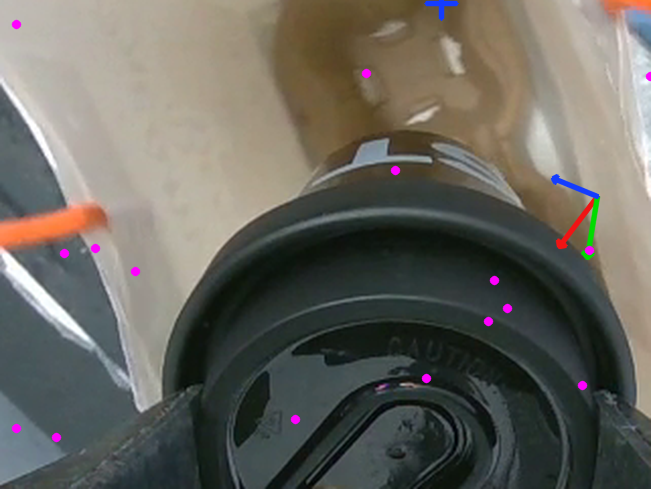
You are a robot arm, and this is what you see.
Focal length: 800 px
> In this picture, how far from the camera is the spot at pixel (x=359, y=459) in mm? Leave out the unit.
143
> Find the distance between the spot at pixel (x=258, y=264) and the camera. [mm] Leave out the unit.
137
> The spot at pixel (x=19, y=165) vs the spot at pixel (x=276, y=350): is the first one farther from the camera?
Yes.
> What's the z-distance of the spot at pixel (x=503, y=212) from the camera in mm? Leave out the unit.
131
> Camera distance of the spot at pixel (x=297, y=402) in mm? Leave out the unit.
136
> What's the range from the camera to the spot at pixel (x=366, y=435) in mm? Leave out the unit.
140
